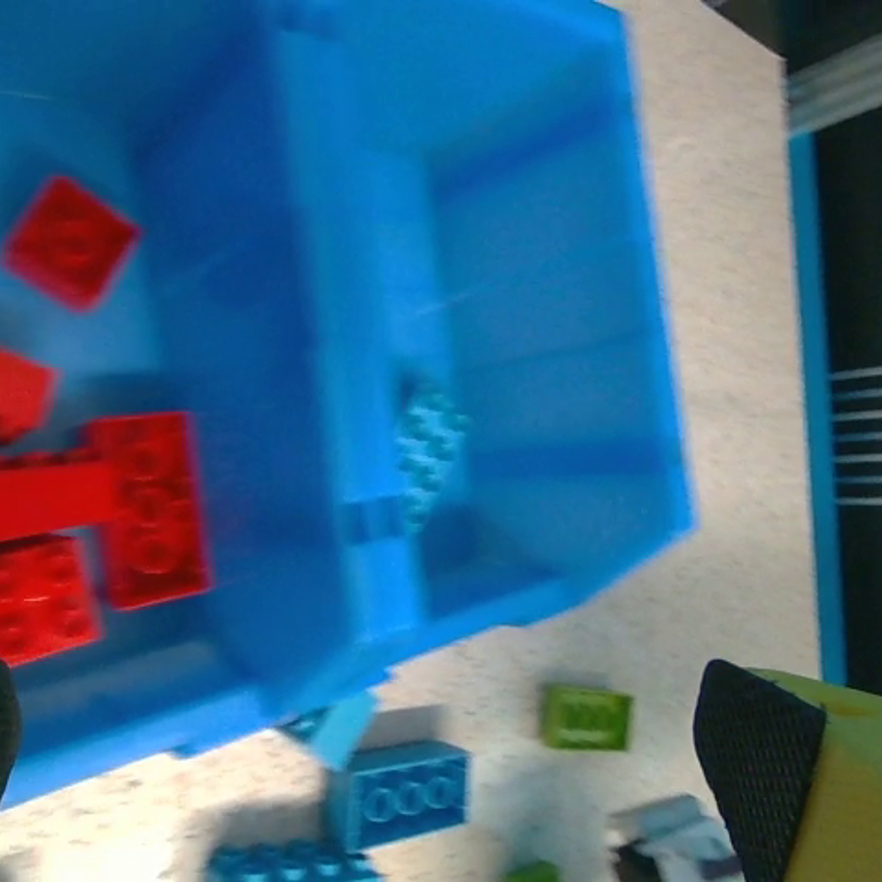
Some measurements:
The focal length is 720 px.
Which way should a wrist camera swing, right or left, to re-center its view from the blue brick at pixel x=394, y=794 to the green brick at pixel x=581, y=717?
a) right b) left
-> a) right
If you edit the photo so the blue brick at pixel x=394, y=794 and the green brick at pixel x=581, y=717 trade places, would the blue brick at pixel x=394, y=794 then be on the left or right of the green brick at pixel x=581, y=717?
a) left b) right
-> b) right
